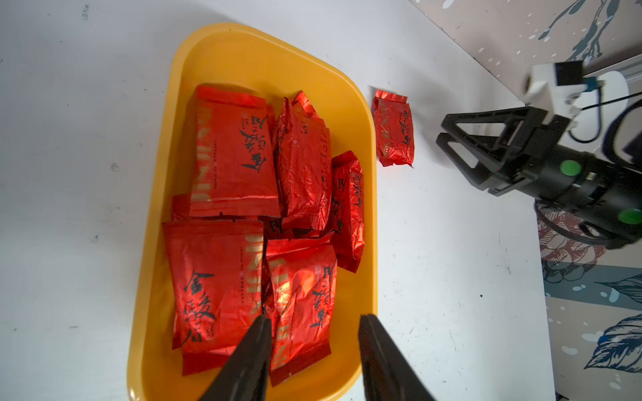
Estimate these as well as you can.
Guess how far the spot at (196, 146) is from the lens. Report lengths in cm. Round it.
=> Roughly 15 centimeters.
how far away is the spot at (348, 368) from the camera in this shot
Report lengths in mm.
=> Roughly 175 millimeters.
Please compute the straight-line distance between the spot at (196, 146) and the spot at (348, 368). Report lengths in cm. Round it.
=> 19 centimeters or so.
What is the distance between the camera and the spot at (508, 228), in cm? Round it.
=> That's 49 centimeters.
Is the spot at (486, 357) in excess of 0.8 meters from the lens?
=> no
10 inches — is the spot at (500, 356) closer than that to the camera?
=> no
